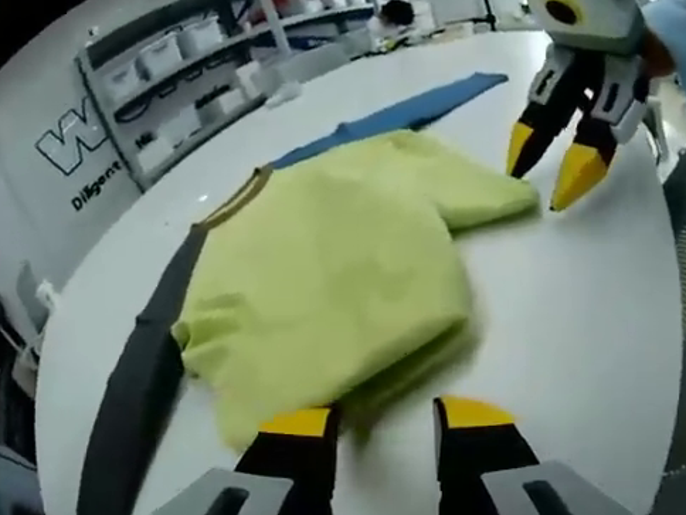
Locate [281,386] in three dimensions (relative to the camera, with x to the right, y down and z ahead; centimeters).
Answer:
(-3.1, 6.0, 13.2)

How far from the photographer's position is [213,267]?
0.262 meters

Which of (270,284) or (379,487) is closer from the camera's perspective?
(379,487)

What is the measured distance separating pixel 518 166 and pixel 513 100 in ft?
0.774

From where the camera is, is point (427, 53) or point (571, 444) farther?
point (427, 53)

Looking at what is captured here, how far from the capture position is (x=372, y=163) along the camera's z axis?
0.291 meters

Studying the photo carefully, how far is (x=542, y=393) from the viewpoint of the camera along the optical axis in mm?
98

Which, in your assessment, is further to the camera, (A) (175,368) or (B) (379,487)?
(A) (175,368)

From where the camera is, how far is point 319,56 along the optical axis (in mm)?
1297

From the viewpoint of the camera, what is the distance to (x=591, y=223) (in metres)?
0.145

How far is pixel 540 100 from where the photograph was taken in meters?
0.163

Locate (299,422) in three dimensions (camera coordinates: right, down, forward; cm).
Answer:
(-1.6, 5.3, 8.7)

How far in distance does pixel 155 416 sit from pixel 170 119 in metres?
2.368

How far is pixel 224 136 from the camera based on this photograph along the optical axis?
0.863 metres

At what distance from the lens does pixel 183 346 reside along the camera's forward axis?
0.633 ft

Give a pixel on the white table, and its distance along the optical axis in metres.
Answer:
(569,307), 0.118 metres

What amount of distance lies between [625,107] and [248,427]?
276mm

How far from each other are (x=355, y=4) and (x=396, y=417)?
11.827 ft
